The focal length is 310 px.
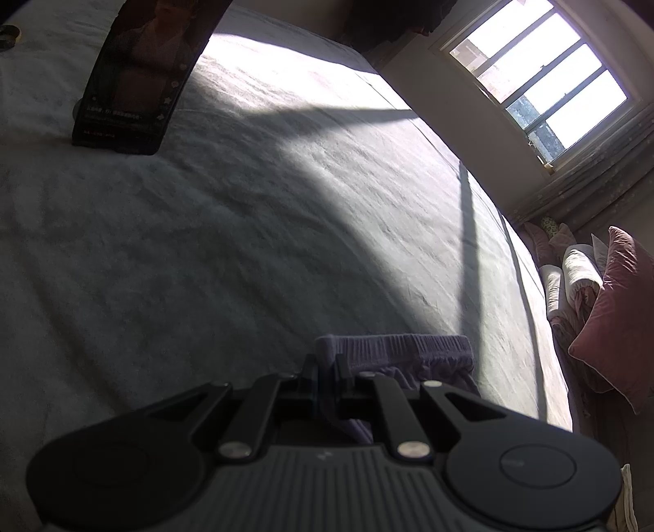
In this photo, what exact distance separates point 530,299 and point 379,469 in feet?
3.202

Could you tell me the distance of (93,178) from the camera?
145 mm

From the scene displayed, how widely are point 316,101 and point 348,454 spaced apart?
21.07 inches

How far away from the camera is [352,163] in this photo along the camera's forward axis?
39.3 centimetres

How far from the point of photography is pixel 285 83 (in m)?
0.423

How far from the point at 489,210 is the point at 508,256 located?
291 millimetres

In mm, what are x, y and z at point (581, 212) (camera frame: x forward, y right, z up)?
(1721, 2018, 606)

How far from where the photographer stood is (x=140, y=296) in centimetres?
13.7

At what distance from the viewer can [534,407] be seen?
16.73 inches

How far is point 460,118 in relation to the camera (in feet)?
6.561

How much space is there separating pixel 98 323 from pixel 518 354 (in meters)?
0.602

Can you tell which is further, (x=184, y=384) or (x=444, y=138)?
(x=444, y=138)

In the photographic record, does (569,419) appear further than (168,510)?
Yes

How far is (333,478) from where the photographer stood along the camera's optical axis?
2.07 inches

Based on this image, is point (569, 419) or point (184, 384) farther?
point (569, 419)

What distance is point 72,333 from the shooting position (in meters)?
0.104

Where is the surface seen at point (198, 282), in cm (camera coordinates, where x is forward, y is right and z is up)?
(16.5, -7.2, 0.4)
